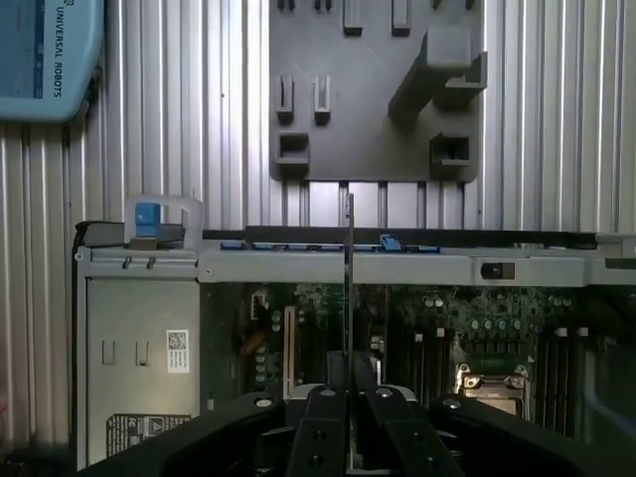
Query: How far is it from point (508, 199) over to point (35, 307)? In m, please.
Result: 0.49 m.
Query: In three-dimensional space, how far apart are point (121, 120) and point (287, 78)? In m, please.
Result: 0.17 m.
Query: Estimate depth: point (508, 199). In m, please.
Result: 0.40 m.
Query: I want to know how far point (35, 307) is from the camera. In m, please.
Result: 0.39 m.
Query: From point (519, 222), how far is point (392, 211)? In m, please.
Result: 0.13 m.
